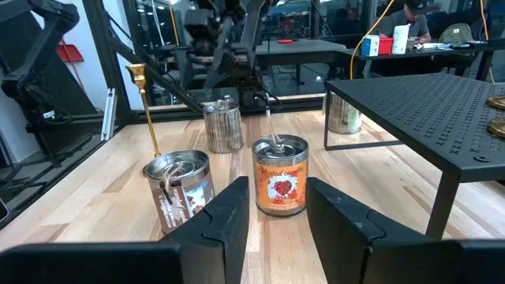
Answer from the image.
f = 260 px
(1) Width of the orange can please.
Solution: roughly 6.8 cm
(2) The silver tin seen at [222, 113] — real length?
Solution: roughly 11.0 cm
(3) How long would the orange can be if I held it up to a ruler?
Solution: roughly 11.1 cm
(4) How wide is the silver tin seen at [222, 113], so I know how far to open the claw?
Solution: roughly 7.1 cm
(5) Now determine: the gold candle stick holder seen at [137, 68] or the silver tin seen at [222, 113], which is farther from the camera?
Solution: the silver tin
